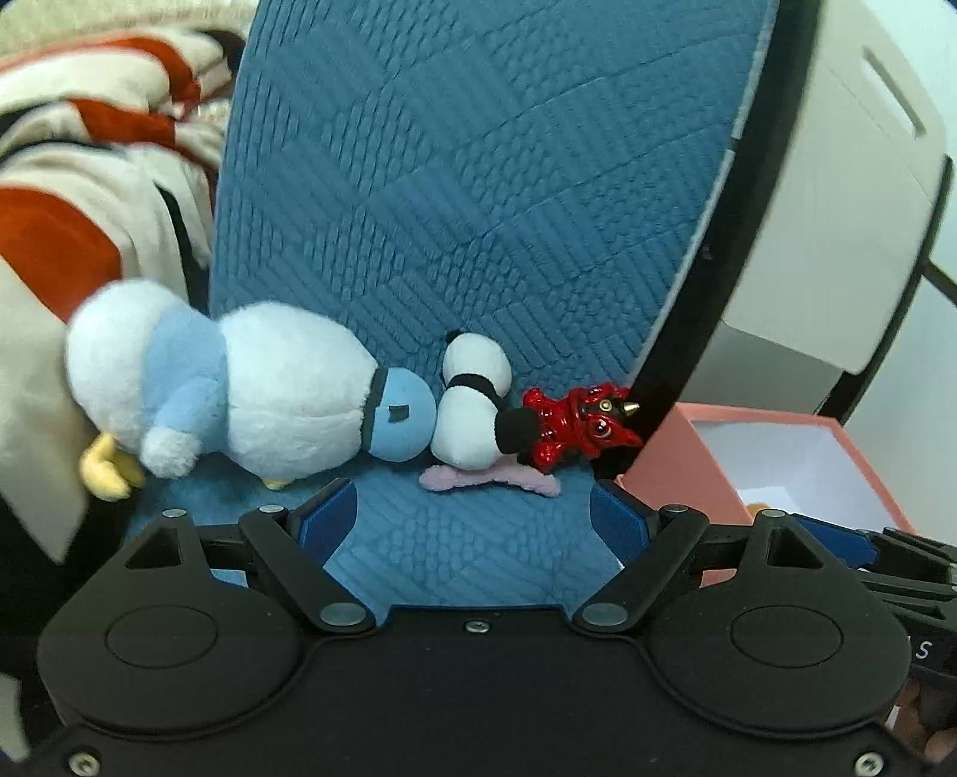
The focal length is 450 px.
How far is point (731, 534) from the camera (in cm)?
8.3
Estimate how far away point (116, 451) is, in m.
0.214
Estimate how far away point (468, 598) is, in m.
0.283
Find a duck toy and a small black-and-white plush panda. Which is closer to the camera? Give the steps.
Duck toy: at (274, 387), depth ≈ 24.6 cm
Small black-and-white plush panda: at (477, 427), depth ≈ 32.5 cm
Compare the depths: 24.6 < 32.5
Answer: duck toy
